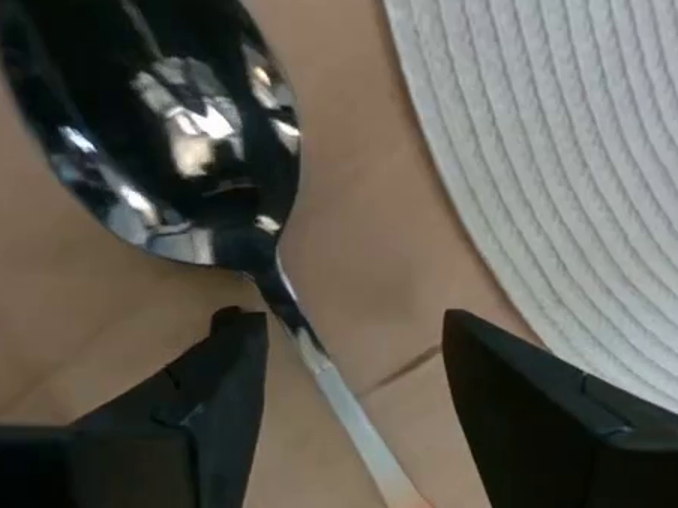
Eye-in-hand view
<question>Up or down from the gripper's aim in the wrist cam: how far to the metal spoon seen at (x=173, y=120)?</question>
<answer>In the end effector frame, the vertical misalignment between the approach axis and the metal spoon seen at (x=173, y=120) is 46 millimetres up.</answer>
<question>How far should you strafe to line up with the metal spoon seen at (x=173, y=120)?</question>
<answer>I need to move sideways to line up with the metal spoon seen at (x=173, y=120), and the move is 32 millimetres to the left.</answer>
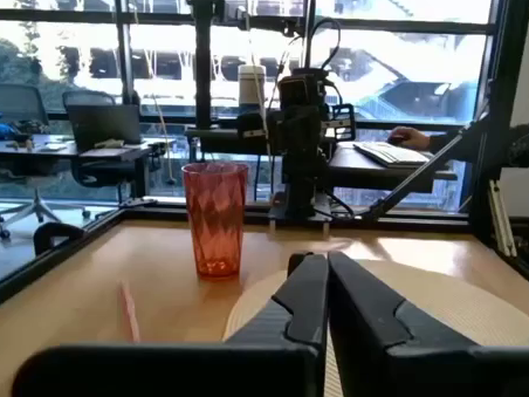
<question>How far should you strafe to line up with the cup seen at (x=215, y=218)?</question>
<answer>I need to move sideways to line up with the cup seen at (x=215, y=218), and the move is 109 millimetres to the left.</answer>
